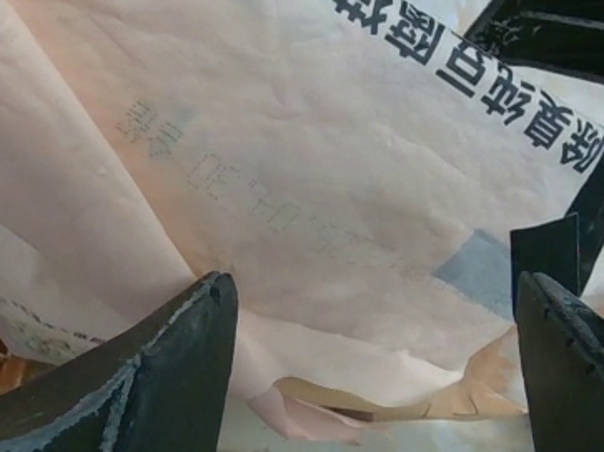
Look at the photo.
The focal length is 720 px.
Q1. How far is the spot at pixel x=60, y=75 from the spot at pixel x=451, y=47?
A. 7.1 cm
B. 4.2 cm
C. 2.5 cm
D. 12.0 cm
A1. A

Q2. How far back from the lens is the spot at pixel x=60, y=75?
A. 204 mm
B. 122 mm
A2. B

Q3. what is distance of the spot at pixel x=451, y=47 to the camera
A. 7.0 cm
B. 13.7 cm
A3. B

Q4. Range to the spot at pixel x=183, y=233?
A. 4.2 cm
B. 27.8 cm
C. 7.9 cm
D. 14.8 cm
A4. D

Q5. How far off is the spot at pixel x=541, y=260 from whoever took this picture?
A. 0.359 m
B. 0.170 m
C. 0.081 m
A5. B

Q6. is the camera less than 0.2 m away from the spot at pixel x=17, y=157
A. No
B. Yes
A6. B

